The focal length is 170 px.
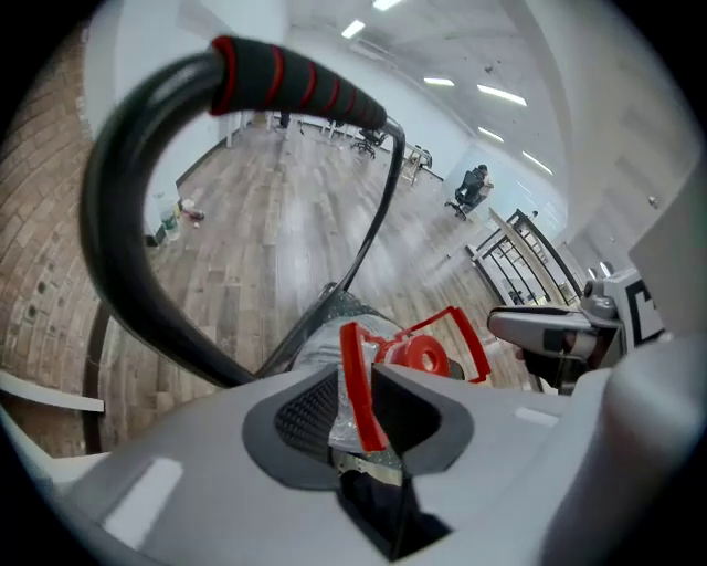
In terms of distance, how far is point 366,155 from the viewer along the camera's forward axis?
3.60 m

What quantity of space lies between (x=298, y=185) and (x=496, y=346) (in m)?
2.60

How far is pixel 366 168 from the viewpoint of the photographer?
9.119ft

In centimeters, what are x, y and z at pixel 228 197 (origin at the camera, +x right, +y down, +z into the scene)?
(-101.5, -69.7, 109.1)

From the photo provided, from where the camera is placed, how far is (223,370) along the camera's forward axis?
0.10 metres

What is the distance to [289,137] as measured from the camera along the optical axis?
257.0 centimetres

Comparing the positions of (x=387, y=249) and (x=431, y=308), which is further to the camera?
(x=387, y=249)

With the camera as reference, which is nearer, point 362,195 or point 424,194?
point 362,195

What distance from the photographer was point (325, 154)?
2.52m

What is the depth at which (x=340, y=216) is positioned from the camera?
4.826 ft

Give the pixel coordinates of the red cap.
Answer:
[420, 357]

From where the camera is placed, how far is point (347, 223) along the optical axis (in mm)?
1438

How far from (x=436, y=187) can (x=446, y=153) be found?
66.98 inches

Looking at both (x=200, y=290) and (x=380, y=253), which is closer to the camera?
(x=200, y=290)

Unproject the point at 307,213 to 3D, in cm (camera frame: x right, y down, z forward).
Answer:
(-37.2, -57.3, 131.2)

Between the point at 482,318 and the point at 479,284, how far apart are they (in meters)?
0.61

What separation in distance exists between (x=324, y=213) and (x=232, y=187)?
0.88m

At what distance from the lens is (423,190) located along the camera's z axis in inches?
135.87
